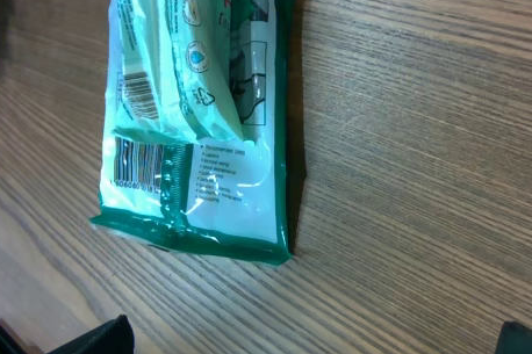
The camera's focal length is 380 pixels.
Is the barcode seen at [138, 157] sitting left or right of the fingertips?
Left
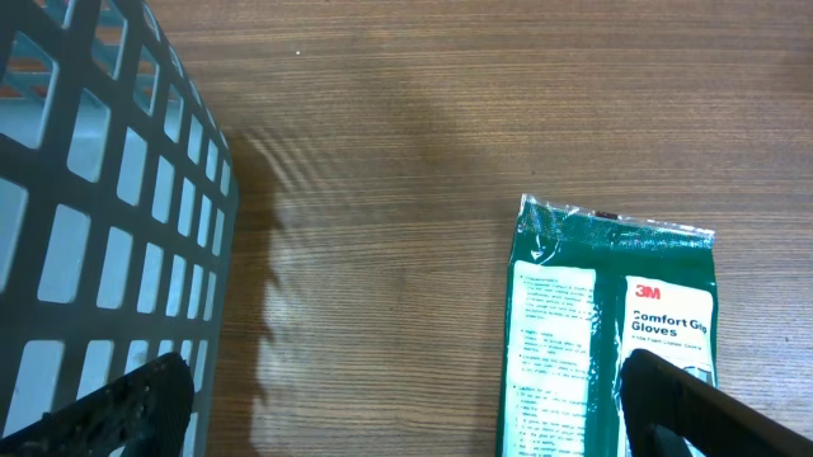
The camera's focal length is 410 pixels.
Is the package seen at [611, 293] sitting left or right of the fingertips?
Right
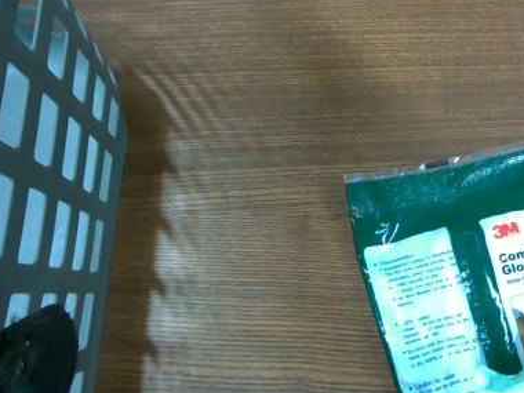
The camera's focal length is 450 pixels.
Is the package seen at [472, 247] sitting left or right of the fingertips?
Right
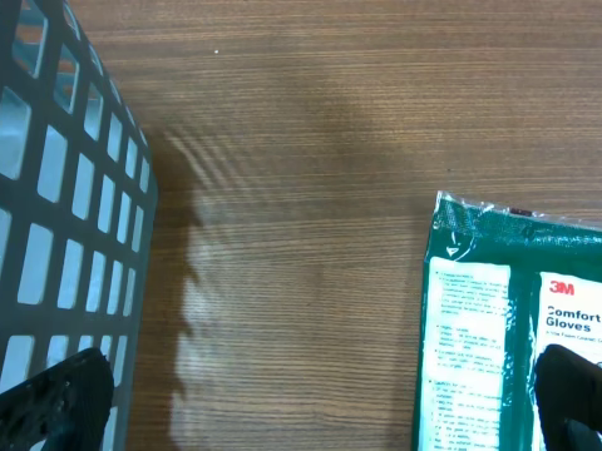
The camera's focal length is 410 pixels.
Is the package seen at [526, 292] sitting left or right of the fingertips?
Right
